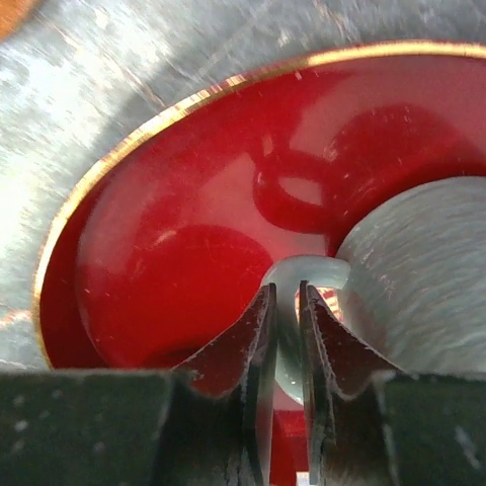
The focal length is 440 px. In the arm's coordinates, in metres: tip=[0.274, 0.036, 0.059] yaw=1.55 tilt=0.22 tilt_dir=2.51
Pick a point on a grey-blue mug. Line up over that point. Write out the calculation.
Grey-blue mug: at (474, 274)
Spot straight below the gripper: (274, 207)
Offset right in the picture ~ 0.063 m
Offset up in the picture ~ 0.004 m
Picture right, in the arm's axes = (cos(yaw), sin(yaw)) = (cos(1.55), sin(1.55)) = (0.021, 1.000)
Picture up, in the arm's axes = (-sin(yaw), cos(yaw)) = (-1.000, 0.021)
Move = offset right * picture right + offset up * picture up = 0.063 * (0.021, 1.000) + 0.004 * (-1.000, 0.021) = (-0.003, 0.063) m
Target = tip + move = (0.274, 0.036) + (-0.003, 0.063) = (0.271, 0.099) m
Length of the move = sqrt((-0.003)**2 + 0.063**2) = 0.063 m
Lined up before the move (within 0.02 m)? 0.063 >= 0.02, so no
